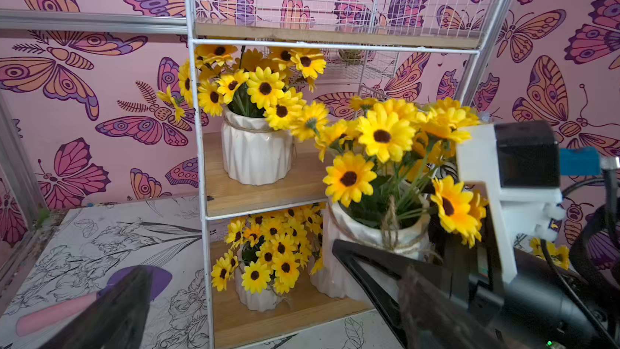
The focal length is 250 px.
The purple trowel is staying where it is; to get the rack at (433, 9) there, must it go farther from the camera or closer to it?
Closer.

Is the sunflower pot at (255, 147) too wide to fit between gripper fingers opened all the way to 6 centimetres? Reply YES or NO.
YES.

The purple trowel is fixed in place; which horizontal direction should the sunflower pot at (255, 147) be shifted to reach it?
Left.

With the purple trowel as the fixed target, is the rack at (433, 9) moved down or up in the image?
Down.

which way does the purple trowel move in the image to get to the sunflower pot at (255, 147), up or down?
Up.

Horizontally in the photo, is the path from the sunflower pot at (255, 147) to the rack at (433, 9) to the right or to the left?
Right.

